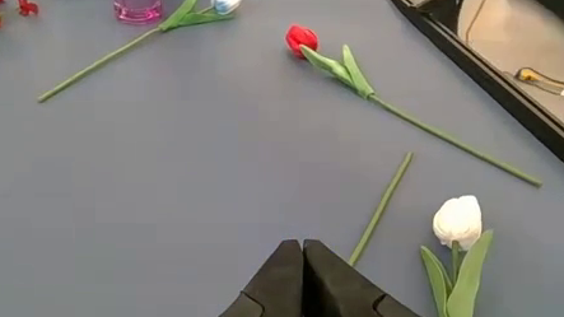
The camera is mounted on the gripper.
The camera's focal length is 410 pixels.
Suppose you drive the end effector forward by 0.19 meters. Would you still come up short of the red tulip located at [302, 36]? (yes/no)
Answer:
yes
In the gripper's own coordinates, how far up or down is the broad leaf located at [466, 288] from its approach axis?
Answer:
down by 3.7 inches
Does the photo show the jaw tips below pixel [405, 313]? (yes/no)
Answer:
no
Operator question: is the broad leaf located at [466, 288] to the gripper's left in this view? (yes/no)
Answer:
no
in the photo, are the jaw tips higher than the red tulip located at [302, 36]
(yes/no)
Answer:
no
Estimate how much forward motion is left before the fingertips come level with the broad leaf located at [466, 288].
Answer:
5.0 inches
